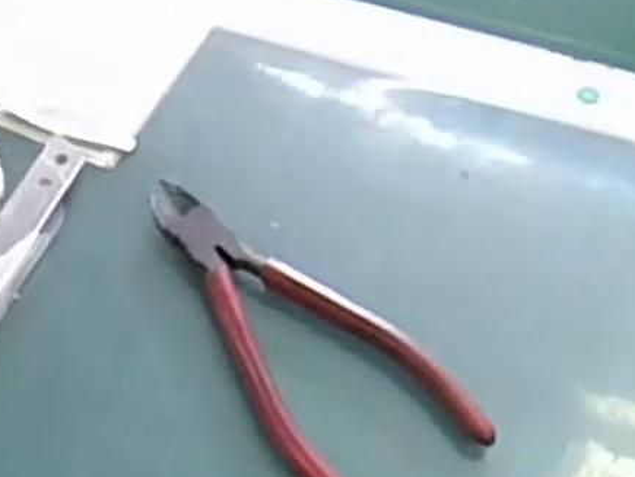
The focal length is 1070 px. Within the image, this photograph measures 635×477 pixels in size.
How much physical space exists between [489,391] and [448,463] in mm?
34

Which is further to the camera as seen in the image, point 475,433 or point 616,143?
point 616,143

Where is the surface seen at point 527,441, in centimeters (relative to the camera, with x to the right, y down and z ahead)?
(7.4, 7.2, 38.7)

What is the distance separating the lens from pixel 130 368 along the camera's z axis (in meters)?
0.387

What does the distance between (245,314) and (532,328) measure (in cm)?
10.9

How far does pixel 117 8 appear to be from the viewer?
496 mm

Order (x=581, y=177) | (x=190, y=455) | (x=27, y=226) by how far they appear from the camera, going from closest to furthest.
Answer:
(x=190, y=455), (x=27, y=226), (x=581, y=177)

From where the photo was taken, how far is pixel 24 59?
470 mm

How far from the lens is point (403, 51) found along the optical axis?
50.3 centimetres

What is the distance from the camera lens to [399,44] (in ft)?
1.656

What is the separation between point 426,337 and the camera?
0.411m

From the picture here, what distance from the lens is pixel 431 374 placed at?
389 mm

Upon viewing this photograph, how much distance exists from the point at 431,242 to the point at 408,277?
20 mm

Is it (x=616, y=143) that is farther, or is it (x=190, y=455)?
(x=616, y=143)

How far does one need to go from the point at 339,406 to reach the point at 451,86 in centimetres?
17.4

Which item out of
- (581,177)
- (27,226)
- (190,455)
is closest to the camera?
(190,455)

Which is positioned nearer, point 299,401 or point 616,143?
point 299,401

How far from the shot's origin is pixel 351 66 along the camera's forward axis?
49.6 cm

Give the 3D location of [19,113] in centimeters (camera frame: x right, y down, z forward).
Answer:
(-12.8, -5.4, 45.3)

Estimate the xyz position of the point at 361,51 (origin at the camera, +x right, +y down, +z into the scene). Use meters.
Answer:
(0.020, -0.086, 0.502)

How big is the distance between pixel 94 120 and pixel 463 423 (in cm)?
20.1

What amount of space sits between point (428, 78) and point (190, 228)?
147 mm

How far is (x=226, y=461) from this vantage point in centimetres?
36.7
